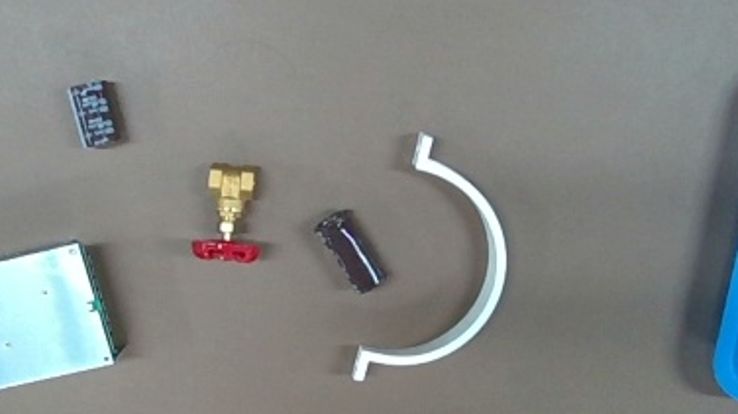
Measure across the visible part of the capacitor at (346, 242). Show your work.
Real size: about 6.7 cm
Endpoints: (327, 214), (376, 287)
Apparent size = sqrt((376 - 327)^2 + (287 - 214)^2) = 88 px
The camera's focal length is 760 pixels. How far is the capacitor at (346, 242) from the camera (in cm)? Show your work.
Depth = focal length * real size / apparent size = 760 * 6.7 / 88 = 57.9 cm
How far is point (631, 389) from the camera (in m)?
0.620
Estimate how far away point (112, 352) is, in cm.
58.9
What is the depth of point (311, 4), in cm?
56.8
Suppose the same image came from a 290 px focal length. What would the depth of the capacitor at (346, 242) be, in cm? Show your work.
Depth = focal length * real size / apparent size = 290 * 6.7 / 88 = 22.1 cm
